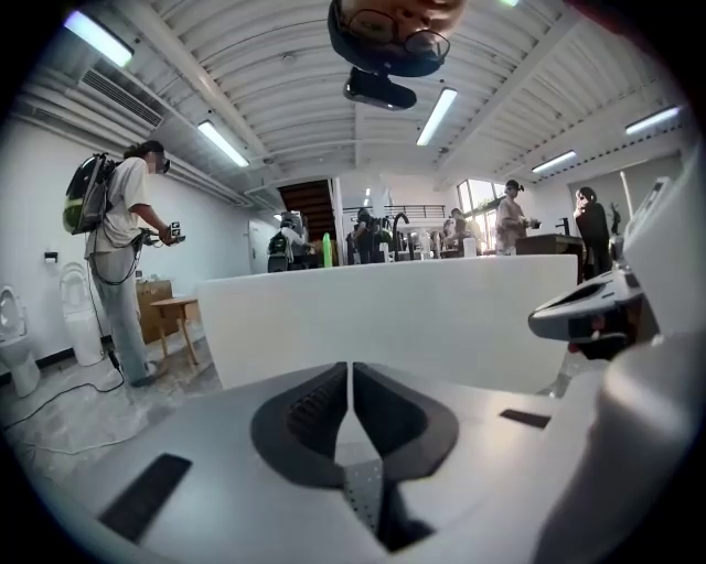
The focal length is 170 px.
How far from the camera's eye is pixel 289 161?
113.73 inches

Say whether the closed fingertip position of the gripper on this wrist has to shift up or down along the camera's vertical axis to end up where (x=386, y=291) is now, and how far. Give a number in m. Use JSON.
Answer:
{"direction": "up", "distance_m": 0.031}

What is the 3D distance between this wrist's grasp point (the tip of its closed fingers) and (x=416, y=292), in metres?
0.285

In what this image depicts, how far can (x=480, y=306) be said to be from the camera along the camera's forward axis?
0.358m

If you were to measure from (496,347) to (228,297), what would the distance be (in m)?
0.763

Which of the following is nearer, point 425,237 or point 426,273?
point 426,273

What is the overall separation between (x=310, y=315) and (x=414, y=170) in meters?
4.086

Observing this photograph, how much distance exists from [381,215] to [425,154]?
1.666 metres

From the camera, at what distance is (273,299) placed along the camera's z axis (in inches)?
14.69

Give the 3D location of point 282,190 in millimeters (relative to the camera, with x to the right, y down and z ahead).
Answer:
(-1701, -2272, 3655)

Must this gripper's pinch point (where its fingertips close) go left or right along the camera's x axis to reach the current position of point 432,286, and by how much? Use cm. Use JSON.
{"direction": "right", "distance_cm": 17.7}

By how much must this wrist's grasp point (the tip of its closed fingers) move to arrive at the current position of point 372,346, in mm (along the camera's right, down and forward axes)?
(42, 104, 271)

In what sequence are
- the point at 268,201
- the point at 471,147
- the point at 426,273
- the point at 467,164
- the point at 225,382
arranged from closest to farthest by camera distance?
1. the point at 426,273
2. the point at 225,382
3. the point at 471,147
4. the point at 467,164
5. the point at 268,201

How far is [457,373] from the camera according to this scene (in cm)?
38.8

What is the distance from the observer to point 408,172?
323.2 centimetres

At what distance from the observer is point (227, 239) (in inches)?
138.87

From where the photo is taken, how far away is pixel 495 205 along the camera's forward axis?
16.121 ft

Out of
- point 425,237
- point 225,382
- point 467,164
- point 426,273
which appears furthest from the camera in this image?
point 467,164

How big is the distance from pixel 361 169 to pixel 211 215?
345.6cm

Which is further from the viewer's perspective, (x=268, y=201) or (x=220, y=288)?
(x=268, y=201)

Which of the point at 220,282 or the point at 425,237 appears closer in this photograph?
the point at 220,282

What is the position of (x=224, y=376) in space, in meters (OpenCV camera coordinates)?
(-0.408, 0.307, 0.414)

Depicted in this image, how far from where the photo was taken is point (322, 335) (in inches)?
15.01

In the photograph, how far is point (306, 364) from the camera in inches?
15.50

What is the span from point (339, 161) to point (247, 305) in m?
3.801

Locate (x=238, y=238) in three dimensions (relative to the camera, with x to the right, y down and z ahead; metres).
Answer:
(-3.092, -1.176, 3.983)

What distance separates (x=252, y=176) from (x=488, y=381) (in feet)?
14.891
